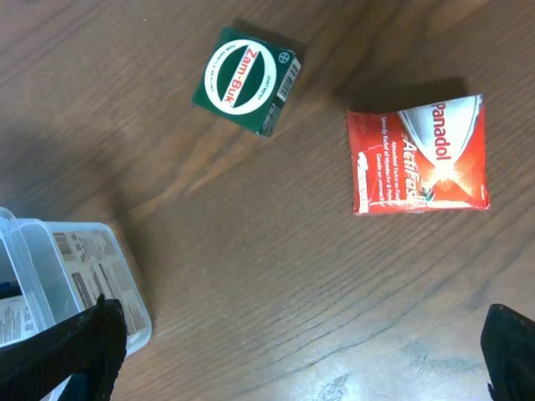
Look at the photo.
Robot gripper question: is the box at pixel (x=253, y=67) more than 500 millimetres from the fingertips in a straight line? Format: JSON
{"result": false}
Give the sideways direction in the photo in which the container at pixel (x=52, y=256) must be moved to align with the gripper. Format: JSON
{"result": "right"}
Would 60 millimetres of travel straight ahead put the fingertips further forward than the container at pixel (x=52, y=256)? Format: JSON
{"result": false}
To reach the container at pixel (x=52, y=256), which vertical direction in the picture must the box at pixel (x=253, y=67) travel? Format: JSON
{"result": "down"}
